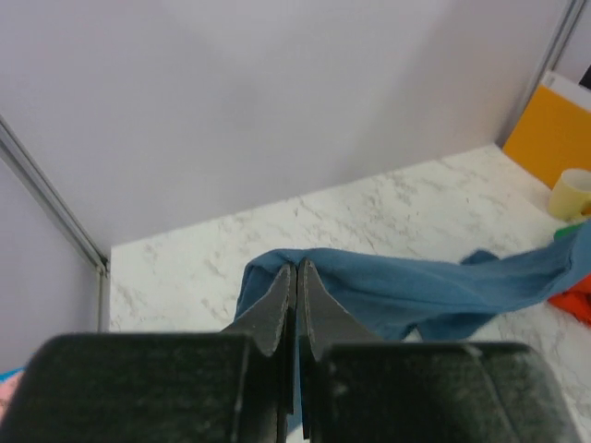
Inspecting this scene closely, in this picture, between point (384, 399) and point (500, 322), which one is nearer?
point (384, 399)

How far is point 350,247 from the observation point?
2.740 ft

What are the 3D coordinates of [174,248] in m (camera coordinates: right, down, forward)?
(-0.301, 0.062, 0.858)

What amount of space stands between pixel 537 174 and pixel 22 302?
1.17 m

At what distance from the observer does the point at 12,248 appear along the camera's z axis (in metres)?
0.57

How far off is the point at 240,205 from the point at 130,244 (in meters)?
0.28

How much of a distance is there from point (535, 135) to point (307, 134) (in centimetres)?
61.2

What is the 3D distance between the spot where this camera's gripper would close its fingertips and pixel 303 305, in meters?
0.05

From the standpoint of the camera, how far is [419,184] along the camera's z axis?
971 millimetres

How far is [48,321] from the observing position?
2.005ft

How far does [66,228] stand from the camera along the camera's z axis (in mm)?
764

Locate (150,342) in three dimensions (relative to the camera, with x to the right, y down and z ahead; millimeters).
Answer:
(-14, 11, 33)

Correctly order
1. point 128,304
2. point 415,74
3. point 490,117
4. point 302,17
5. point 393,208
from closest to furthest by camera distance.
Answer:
point 302,17, point 128,304, point 415,74, point 393,208, point 490,117

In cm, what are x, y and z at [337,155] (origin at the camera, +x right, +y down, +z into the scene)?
(9.2, -16.8, 90.9)

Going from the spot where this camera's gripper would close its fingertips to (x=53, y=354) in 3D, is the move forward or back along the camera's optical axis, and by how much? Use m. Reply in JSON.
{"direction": "back", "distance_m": 0.117}

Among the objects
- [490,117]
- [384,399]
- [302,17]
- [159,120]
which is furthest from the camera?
[490,117]

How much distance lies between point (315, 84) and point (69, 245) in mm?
626

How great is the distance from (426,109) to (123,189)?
0.74 m

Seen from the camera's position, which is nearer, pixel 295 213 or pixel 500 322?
pixel 500 322

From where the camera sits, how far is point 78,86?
1.995 ft

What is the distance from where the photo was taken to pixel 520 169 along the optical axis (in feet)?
3.25

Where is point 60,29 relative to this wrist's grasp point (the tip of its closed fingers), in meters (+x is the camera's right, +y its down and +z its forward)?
(-0.366, -0.314, 0.399)

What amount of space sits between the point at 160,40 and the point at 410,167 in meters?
0.70

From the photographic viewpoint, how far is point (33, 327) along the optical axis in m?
0.57

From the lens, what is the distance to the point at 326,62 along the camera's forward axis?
2.382 feet

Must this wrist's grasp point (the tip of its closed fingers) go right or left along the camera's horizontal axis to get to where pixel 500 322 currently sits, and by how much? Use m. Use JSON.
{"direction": "right", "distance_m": 0.388}
